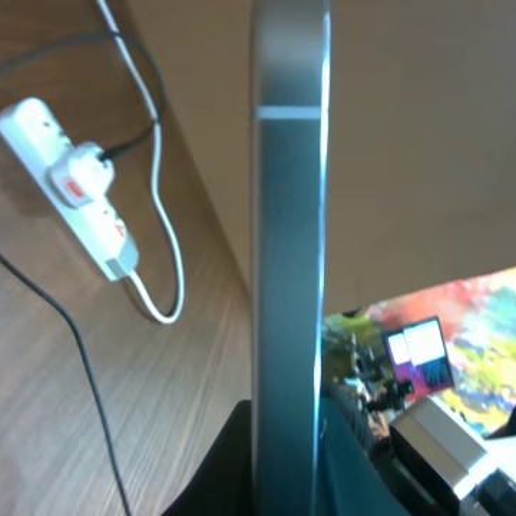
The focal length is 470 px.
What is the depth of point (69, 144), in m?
0.484
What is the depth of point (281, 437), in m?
0.061
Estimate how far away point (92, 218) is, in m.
0.489
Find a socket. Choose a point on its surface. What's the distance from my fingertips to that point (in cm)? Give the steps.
Where the fingertips would meet: pixel (281, 423), depth ≈ 9.5 cm
Socket: pixel (73, 177), depth ≈ 43.9 cm
Forward = object depth - fingertip depth = 43.9 - 9.5 = 34.4 cm
Right of the fingertips ≈ -20.1 cm
Down from the fingertips ≈ -11.2 cm
Straight-line distance = √(forward² + right² + down²) = √(34.4² + (-20.1)² + (-11.2)²) = 41.4 cm
